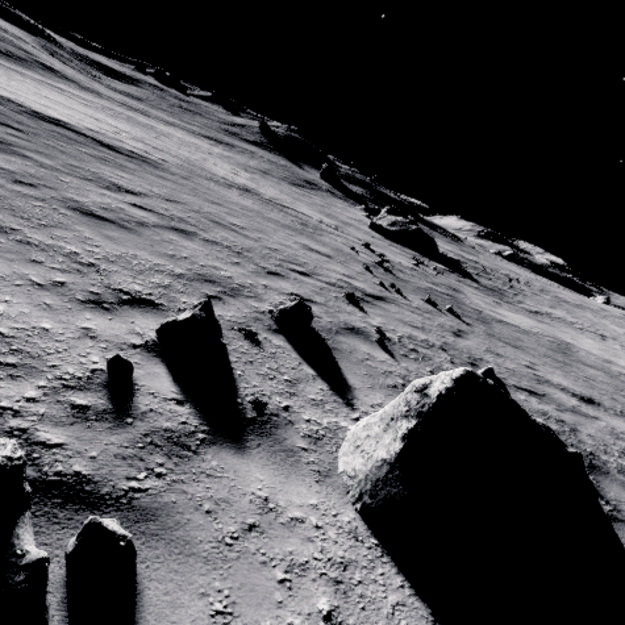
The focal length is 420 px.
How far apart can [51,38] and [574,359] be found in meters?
92.9

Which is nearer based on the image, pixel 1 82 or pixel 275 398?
pixel 275 398

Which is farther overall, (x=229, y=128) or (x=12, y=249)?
(x=229, y=128)

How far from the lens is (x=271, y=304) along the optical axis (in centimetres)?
692

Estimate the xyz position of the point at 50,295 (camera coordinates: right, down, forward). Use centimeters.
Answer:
(-264, -18, 406)

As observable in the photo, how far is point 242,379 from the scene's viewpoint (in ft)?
14.3

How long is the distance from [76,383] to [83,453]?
714 millimetres

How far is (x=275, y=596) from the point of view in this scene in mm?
2430

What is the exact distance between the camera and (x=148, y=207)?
9.02m

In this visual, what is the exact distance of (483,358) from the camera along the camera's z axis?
10043 millimetres

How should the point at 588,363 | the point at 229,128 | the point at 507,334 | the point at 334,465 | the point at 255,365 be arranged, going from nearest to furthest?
1. the point at 334,465
2. the point at 255,365
3. the point at 507,334
4. the point at 588,363
5. the point at 229,128

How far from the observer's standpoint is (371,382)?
591 centimetres

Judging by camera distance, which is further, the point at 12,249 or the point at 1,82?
the point at 1,82

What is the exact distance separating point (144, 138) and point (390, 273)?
15.1 meters

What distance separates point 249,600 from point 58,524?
1.07 m

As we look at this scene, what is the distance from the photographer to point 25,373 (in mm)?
2972

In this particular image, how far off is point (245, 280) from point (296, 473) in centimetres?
450

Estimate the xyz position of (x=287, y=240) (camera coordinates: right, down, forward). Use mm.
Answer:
(-794, -2255, 12819)

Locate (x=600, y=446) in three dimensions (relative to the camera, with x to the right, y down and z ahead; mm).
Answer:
(4960, 2288, 7897)

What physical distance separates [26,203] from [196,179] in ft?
35.2

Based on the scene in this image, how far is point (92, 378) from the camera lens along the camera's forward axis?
327cm

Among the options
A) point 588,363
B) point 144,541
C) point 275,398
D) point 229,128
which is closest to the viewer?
point 144,541

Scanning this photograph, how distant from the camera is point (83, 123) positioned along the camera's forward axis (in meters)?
16.7
